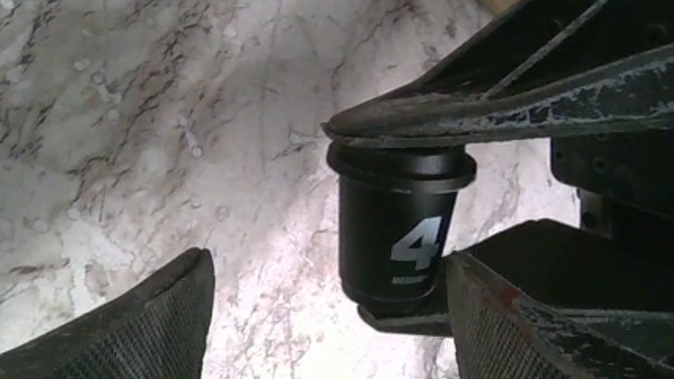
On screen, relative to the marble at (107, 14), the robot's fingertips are lower.
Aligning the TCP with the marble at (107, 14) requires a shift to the left.
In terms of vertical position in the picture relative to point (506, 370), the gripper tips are further up.
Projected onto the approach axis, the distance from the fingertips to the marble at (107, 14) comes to 12.5 cm.
